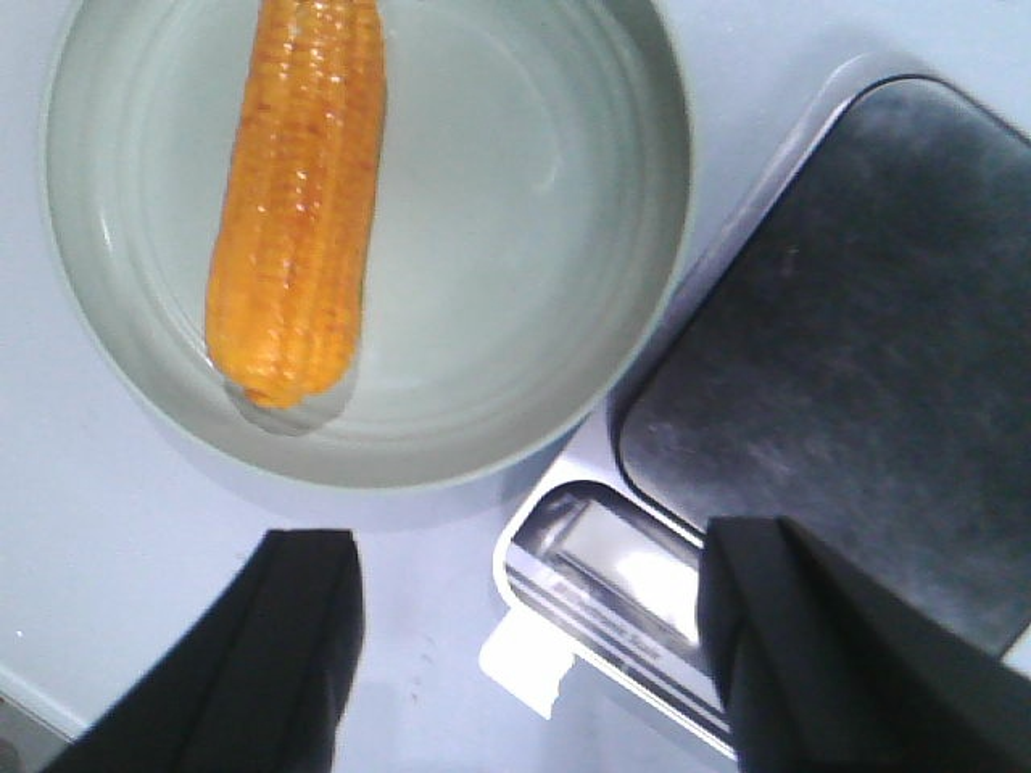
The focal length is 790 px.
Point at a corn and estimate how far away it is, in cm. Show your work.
Pixel: (287, 258)
Edges: (226, 193), (372, 209)
Size in pixels = sqrt((372 - 226)^2 + (209 - 193)^2) = 147 px
Real size: about 4.2 cm
Distance = focal length * real size / size in pixels = 790 * 4.2 / 147 = 22.6 cm
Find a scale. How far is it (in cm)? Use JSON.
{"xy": [840, 387], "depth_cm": 22.7}
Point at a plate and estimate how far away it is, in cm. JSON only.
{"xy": [532, 205], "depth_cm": 25.6}
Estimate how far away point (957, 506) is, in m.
0.229
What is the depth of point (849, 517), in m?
0.231
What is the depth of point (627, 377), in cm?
23.8
